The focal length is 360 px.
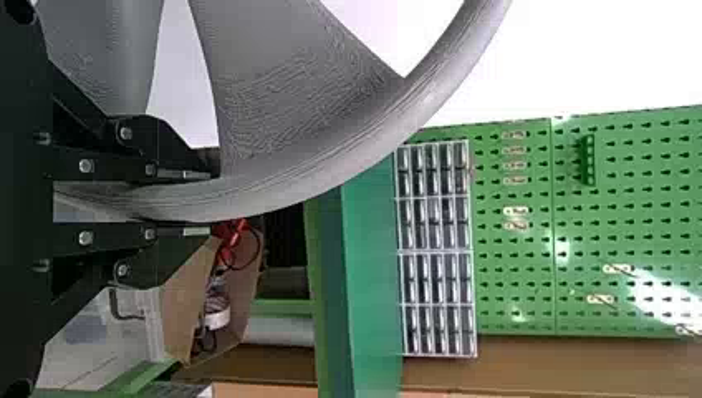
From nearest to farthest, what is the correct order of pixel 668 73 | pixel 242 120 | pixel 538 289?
1. pixel 242 120
2. pixel 668 73
3. pixel 538 289

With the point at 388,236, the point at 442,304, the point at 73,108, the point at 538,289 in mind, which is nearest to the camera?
the point at 73,108

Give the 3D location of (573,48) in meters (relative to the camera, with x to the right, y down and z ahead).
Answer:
(0.211, -0.147, 0.338)

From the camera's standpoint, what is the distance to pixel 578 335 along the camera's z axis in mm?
1179

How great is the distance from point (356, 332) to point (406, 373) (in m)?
0.74

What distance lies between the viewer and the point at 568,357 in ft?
3.55

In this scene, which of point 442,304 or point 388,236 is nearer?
point 388,236

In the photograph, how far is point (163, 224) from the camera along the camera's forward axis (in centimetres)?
12.7

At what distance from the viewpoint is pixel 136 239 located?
0.11 m

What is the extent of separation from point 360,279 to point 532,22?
13.74 inches

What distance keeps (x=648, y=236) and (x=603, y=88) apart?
104.4 centimetres

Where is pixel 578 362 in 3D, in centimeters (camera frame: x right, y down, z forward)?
(67.5, 47.8, 105.6)

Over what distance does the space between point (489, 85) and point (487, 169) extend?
0.88 meters

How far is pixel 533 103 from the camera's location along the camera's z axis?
13.69 inches

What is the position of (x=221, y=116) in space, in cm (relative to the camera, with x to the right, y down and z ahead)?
(-5.3, -3.5, 14.5)

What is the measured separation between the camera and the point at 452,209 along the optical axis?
106.2cm

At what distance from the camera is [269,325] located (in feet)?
4.25

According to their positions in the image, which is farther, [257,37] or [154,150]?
[257,37]

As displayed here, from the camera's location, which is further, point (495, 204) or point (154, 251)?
point (495, 204)

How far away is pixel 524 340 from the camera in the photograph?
1193mm

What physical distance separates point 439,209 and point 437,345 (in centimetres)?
41.8

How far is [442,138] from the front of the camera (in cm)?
114.1

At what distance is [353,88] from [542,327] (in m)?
1.30
